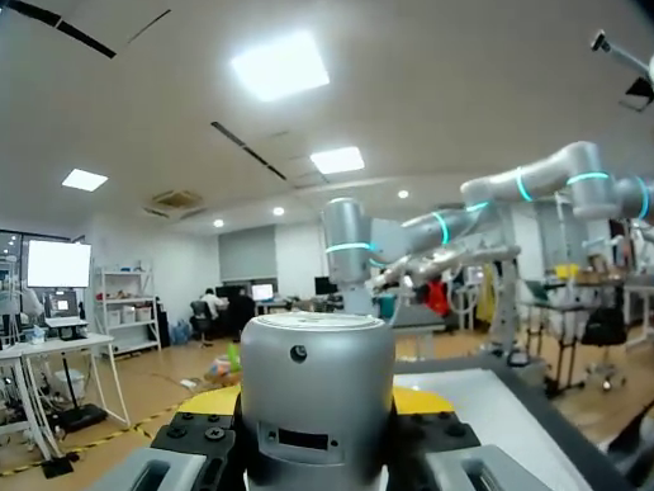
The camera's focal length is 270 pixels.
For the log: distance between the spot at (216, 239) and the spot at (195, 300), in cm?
152.5 cm

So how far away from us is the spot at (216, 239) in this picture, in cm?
588.9 cm

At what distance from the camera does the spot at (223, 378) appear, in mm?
2261 mm

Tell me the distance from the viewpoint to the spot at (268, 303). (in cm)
498.5 cm

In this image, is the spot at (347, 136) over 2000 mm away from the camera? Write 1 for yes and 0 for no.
1

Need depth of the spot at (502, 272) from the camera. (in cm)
192.2 cm

